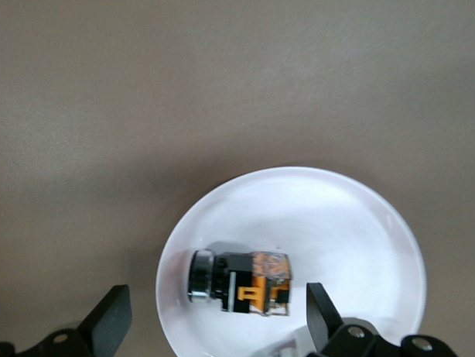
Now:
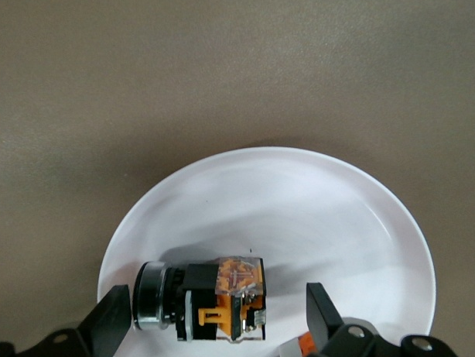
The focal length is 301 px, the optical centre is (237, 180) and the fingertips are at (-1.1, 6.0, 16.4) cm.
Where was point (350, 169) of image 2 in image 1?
[359, 188]
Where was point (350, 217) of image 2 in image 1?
[358, 226]
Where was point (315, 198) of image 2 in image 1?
[331, 209]
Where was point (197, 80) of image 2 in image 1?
[247, 113]
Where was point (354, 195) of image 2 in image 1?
[362, 208]
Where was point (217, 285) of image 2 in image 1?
[253, 270]
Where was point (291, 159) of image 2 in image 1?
[313, 177]
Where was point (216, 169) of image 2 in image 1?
[255, 182]
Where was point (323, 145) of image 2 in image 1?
[341, 167]
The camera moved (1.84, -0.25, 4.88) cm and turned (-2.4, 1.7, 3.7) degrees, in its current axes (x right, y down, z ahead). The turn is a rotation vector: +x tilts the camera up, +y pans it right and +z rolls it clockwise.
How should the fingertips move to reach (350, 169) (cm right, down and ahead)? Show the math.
Match in image 1: (359, 188)
Lens distortion: small
Corrected for the turn = (359, 188) rotated by (2.4, -1.7, -3.7) degrees = (349, 168)
Parallax in x = 349 - 350 = -1 px, too small to triangulate
Depth by eye ≈ 15.2 cm
Right of the camera = (x - centre x) * depth / focal length = (350 - 237) * 15.2 / 301 = 5.7 cm
Down from the camera = (y - centre y) * depth / focal length = (169 - 180) * 15.2 / 301 = -0.6 cm
From the fingertips = (right, down, depth) - fingertips = (5.7, -0.6, 15.2) - (-1.1, 6.0, 16.4) = (6.8, -6.6, -1.2) cm
Between the fingers? no
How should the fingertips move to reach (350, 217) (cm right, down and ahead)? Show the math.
Match in image 1: (358, 226)
Lens distortion: small
Corrected for the turn = (358, 226) rotated by (2.4, -1.7, -3.7) degrees = (349, 205)
Parallax in y = 205 - 217 = -12 px
Pixels from centre = 205 - 180 = 25 px
Depth = (focal length * move down - pixels from centre * move ahead) / parallax = (301 * (-0.25) - 25 * 4.88) / (-12) = (-75.25 - 122) / (-12) = -197.25 / (-12) = 16.4 cm
Right of the camera = (x - centre x) * depth / focal length = (350 - 237) * 16.4 / 301 = 6.2 cm
Down from the camera = (y - centre y) * depth / focal length = (217 - 180) * 16.4 / 301 = 2.0 cm
From the fingertips = (right, down, depth) - fingertips = (6.2, 2.0, 16.4) - (-1.1, 6.0, 16.4) = (7.3, -4.0, 0.0) cm
Between the fingers? no
